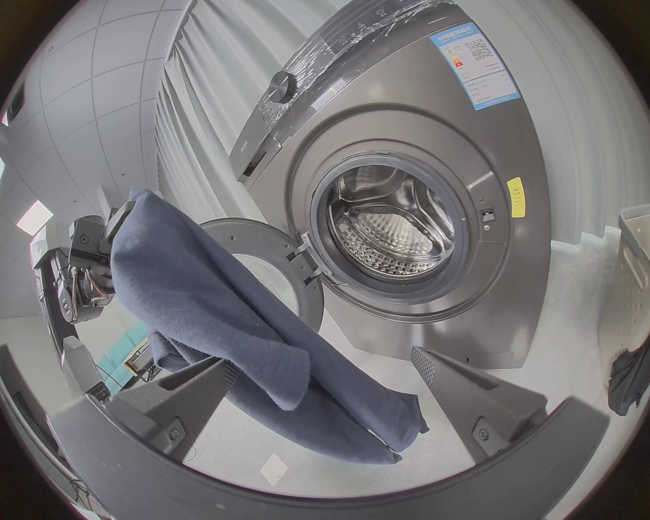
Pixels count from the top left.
Query: distance camera point (302, 102)
Options: 579 mm | 366 mm | 231 mm
Result: 231 mm
Query: distance camera point (319, 242)
Options: 247 mm | 142 mm | 81 mm | 430 mm
Result: 430 mm
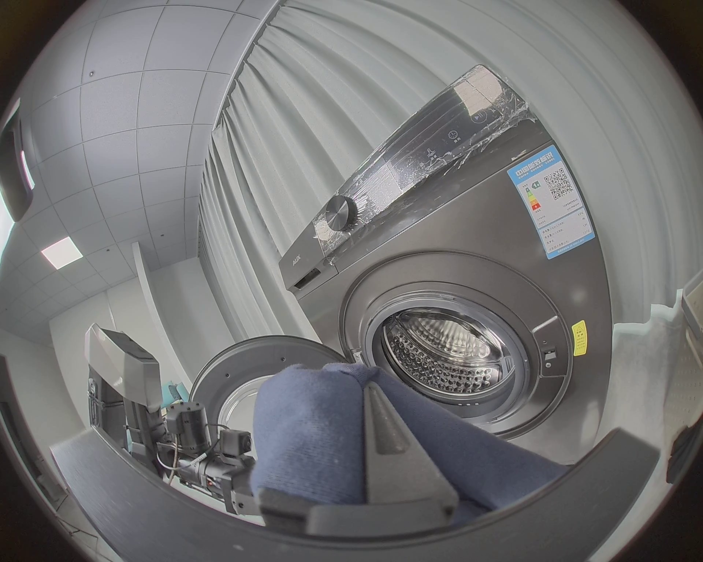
Query: distance camera point (322, 168)
Options: 1723 mm | 927 mm
Result: 927 mm
Query: distance camera point (405, 180)
Options: 223 mm | 145 mm
Result: 223 mm
